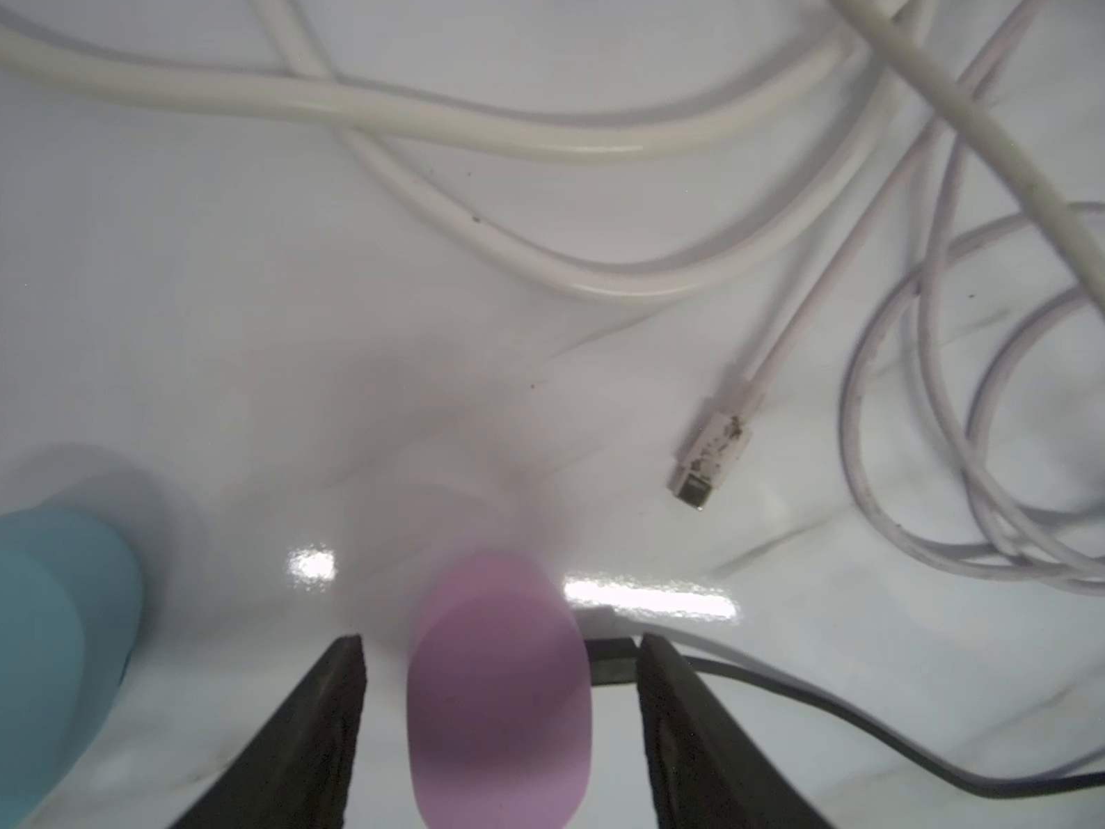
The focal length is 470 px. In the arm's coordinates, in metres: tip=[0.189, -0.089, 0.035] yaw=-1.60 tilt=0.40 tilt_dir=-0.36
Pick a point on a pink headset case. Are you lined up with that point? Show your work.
Pink headset case: pixel (497, 689)
Going straight down, the gripper lands at: (503, 665)
Offset right in the image ≈ -0.002 m
Offset up in the image ≈ -0.002 m
Image right, in the arm's axes = (cos(yaw), sin(yaw)) = (cos(-1.60), sin(-1.60)) = (-0.029, -1.000)
Image up, in the arm's axes = (-sin(yaw), cos(yaw)) = (1.000, -0.029)
Move = offset right × image right + offset up × image up = -0.002 × (-0.029, -1.000) + (-0.002) × (1.000, -0.029) = (-0.002, 0.002) m
Goal = tip + move = (0.189, -0.089) + (-0.002, 0.002) = (0.187, -0.087) m
Length of the move = √((-0.002)² + 0.002²) = 0.003 m
Lined up (within 0.02 m)? 0.003 < 0.02, so yes
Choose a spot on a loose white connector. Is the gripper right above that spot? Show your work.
Loose white connector: pixel (710, 457)
Going straight down, the gripper lands at: (503, 665)
Offset right in the image ≈ 0.057 m
Offset up in the image ≈ 0.034 m
Image right, in the arm's axes = (cos(yaw), sin(yaw)) = (cos(-1.60), sin(-1.60)) = (-0.029, -1.000)
Image up, in the arm's axes = (-sin(yaw), cos(yaw)) = (1.000, -0.029)
Move = offset right × image right + offset up × image up = 0.057 × (-0.029, -1.000) + 0.034 × (1.000, -0.029) = (0.032, -0.058) m
Goal = tip + move = (0.189, -0.089) + (0.032, -0.058) = (0.221, -0.147) m
Length of the move = √(0.032² + (-0.058)²) = 0.066 m
Lined up (within 0.02 m)? 0.066 ≥ 0.02, so no
